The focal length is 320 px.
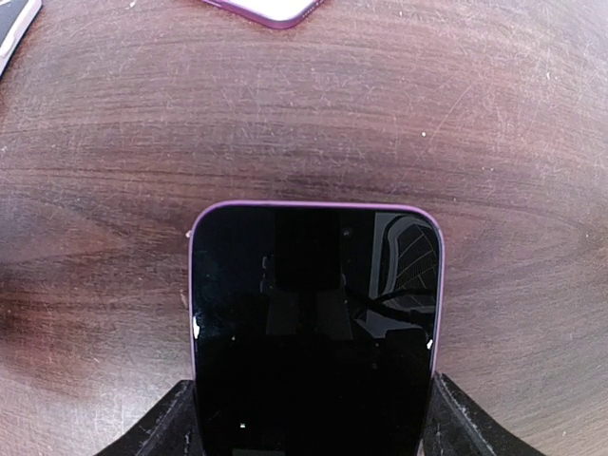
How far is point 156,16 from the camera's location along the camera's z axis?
0.461 ft

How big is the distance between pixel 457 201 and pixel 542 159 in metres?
0.068

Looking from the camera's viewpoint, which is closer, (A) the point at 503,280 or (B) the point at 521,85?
(A) the point at 503,280

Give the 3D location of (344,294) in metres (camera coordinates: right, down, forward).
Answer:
(0.010, 0.019, 0.087)

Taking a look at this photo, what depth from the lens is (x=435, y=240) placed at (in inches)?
3.50

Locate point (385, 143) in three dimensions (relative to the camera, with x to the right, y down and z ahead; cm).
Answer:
(3.3, -3.5, 13.2)

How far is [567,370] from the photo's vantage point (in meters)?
0.117

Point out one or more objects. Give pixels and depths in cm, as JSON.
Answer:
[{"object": "phone", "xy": [313, 332], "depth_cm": 8.6}]

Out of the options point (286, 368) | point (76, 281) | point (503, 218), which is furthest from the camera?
point (503, 218)

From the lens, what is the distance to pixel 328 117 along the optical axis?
0.436 feet

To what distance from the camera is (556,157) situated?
0.141 metres

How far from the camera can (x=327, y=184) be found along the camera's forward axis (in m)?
0.126

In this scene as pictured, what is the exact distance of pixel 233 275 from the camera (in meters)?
0.086

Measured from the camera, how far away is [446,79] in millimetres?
144

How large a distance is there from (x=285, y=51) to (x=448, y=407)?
15.7 centimetres

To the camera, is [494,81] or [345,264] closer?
[345,264]

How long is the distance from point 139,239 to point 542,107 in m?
0.223

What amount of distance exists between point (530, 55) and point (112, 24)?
263 mm
